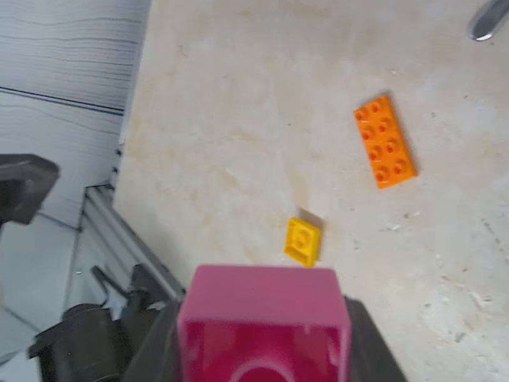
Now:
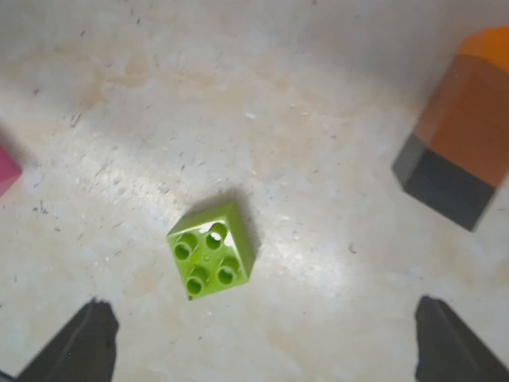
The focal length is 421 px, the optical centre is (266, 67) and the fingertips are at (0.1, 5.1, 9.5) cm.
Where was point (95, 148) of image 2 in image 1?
[476, 365]
